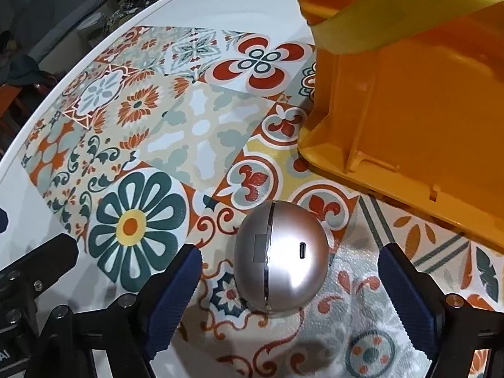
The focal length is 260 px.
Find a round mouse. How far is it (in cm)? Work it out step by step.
Position in the image: (281, 259)
Endpoints: (235, 253), (328, 261)
Size in the image = √((328 − 235)² + (261 − 253)²) = 93 px
True size ≈ 5.0 cm
Distance from the camera = focal length × true size / size in the image = 260 × 5.0 / 93 = 14.0 cm
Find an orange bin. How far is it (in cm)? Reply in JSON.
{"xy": [486, 118], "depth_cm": 8.7}
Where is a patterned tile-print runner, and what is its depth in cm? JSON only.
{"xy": [175, 133], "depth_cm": 21.0}
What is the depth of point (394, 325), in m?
0.132
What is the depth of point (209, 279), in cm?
15.1
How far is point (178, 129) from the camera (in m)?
0.212
